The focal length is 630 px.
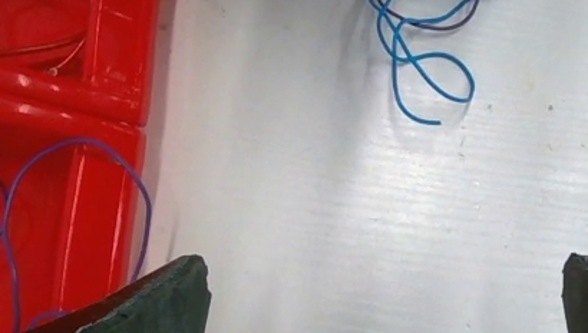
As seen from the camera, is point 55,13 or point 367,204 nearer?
point 367,204

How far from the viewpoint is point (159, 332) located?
0.122 metres

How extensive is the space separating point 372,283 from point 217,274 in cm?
7.2

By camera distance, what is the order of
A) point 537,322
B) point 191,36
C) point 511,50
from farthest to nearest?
point 191,36 > point 511,50 > point 537,322

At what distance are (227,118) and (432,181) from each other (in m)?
0.103

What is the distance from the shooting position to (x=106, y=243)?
0.268 metres

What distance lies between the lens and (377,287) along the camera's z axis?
28.3cm

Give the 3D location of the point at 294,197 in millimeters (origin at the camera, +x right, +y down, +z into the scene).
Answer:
(1, 15, 297)

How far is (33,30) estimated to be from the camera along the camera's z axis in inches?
12.92

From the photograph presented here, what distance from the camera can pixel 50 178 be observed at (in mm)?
307

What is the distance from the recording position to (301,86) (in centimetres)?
30.7

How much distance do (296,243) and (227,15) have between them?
118 mm

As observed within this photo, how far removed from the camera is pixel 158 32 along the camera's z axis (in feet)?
1.059

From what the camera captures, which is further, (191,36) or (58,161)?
(191,36)

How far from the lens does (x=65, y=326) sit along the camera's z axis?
105 millimetres

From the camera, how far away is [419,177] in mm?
290

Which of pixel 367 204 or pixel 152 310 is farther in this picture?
pixel 367 204

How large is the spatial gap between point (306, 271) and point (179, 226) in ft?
0.207

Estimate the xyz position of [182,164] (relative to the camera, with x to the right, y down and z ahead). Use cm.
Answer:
(-5.1, -0.1, 30.8)

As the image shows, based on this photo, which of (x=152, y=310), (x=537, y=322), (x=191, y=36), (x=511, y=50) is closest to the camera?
(x=152, y=310)

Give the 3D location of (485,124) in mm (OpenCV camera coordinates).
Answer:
(92, -20, 290)

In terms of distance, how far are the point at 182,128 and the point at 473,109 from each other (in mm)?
140
